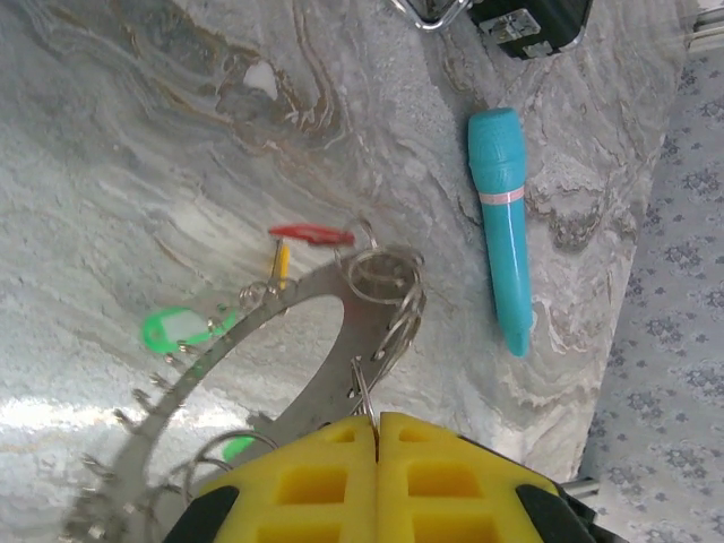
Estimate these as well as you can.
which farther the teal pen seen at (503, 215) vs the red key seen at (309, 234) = The teal pen
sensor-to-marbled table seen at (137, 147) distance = 0.221 metres
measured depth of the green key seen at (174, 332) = 0.247 metres
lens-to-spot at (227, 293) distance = 0.263 metres
